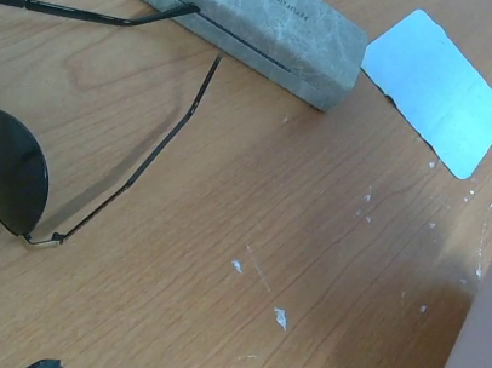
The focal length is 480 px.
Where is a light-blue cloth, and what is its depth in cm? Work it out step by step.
Position in the image: (415, 63)
Edges: (387, 32), (488, 148)
Span in pixels = √((488 - 387)² + (148 - 32)²) = 154 px
True span ≈ 13.9 cm
Distance = focal length · true span / span in pixels = 480 · 13.9 / 154 = 43.3 cm
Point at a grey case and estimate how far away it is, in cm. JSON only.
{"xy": [258, 15], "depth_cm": 30.3}
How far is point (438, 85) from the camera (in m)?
0.43
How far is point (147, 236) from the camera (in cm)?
25.2
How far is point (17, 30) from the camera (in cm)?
26.0
